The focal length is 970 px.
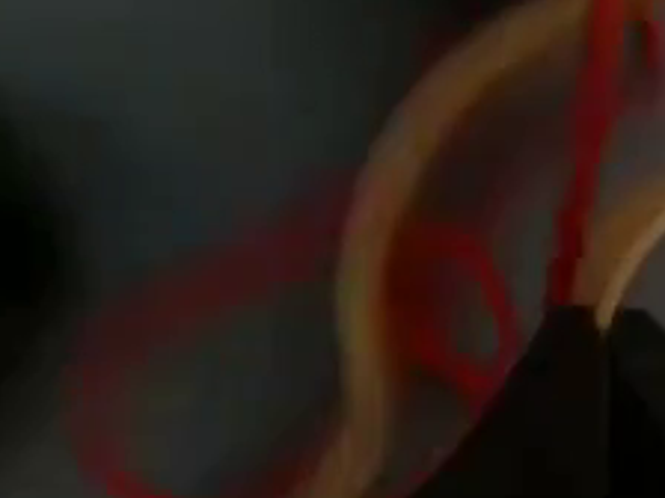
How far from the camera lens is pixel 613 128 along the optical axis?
0.125 metres

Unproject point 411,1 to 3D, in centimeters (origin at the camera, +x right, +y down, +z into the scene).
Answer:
(1.0, -3.2, 12.2)

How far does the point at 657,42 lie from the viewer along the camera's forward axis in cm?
12.3

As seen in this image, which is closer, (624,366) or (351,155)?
(624,366)

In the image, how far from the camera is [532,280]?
0.414ft

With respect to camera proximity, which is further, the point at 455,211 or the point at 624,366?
the point at 455,211

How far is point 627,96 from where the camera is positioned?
12.5 centimetres

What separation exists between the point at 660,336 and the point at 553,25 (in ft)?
0.130

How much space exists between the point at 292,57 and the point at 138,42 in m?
0.018

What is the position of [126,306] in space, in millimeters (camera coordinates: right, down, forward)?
(-25, 7, 127)

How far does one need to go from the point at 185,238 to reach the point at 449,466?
65mm

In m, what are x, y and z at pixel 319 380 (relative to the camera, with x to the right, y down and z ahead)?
(-0.001, 0.017, 0.131)

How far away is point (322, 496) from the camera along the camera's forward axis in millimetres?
124

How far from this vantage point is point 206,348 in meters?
0.129

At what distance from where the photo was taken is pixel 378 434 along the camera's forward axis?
11.9 centimetres

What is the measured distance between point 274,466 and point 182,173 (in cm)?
4.0

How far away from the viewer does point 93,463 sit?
131 mm

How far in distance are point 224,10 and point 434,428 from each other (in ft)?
0.194

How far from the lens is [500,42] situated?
0.113 m

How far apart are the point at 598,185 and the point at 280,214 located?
0.136 feet
